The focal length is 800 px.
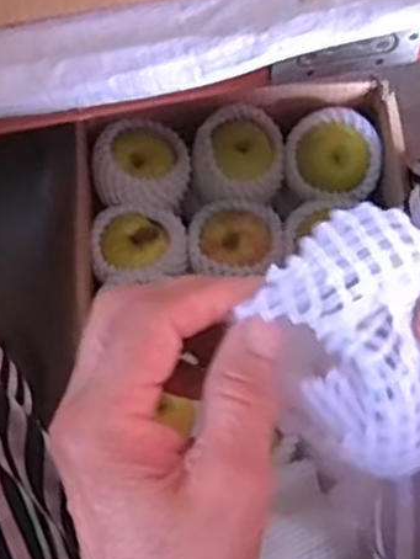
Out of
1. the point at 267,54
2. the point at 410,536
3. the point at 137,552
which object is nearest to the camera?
the point at 137,552

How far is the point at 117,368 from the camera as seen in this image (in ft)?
0.81

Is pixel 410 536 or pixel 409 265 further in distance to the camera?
pixel 410 536

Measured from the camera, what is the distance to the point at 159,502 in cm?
24.3

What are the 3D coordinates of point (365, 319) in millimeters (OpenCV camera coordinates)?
(52, 14, 272)

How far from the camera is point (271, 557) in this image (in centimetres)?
51.8

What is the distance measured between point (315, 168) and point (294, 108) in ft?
0.19

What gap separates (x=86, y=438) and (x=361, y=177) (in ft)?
1.62

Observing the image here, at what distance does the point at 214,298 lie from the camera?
0.27 metres

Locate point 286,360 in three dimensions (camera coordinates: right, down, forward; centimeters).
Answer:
(2.6, 2.8, 27.4)

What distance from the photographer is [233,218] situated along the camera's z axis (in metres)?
0.68

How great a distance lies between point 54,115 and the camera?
1.637 feet

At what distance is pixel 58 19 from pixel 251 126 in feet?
0.76

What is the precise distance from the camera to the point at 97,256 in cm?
66.3

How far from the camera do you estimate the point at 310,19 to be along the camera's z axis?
1.637ft

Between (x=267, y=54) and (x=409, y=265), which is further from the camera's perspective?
(x=267, y=54)

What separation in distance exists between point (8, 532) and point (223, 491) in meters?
0.17

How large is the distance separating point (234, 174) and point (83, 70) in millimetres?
217

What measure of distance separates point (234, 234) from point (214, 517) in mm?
448

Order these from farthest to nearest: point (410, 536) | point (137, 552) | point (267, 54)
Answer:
point (267, 54)
point (410, 536)
point (137, 552)

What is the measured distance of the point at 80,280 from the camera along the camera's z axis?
0.64m

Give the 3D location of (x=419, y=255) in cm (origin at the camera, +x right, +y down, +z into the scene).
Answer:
(6.9, -0.7, 27.0)
